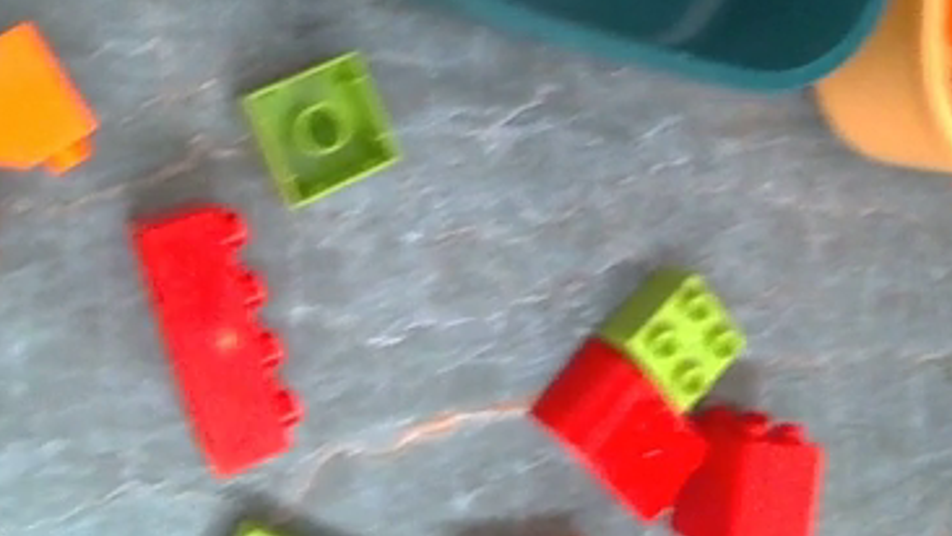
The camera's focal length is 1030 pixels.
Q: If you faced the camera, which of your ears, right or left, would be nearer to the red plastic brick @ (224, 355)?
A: right
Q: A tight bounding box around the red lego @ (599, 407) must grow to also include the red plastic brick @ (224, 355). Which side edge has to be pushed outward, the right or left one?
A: left
